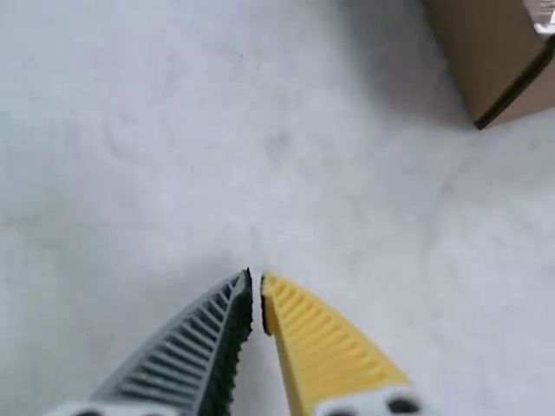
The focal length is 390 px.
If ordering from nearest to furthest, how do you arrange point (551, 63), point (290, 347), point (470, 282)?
1. point (290, 347)
2. point (551, 63)
3. point (470, 282)

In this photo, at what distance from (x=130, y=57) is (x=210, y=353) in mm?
163

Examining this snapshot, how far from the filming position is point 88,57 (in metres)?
0.202

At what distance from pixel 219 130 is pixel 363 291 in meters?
0.098

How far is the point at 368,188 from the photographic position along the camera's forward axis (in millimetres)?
170

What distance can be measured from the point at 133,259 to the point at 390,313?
0.114 m

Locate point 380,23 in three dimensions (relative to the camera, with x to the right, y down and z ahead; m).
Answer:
(0.049, -0.088, 0.186)

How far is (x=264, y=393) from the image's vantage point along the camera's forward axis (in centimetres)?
15.9

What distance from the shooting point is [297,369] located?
0.093m

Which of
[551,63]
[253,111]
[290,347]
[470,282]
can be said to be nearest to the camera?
[290,347]

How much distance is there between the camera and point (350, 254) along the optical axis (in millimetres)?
165

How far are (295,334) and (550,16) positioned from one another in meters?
0.124

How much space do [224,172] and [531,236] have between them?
13.2cm

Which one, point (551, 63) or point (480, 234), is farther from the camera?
point (480, 234)

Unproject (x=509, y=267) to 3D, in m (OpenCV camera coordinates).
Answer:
(0.092, 0.024, 0.157)

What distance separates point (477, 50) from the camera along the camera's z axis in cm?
15.5

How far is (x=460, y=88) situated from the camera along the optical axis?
0.175 meters

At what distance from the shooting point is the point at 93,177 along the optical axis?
0.188 meters

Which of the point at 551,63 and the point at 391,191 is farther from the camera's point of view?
the point at 391,191

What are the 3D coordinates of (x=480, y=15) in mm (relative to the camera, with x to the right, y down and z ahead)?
(76, -73, 147)

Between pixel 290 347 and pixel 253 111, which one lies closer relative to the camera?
pixel 290 347

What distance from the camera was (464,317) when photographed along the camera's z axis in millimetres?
155

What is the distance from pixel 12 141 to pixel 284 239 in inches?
5.77
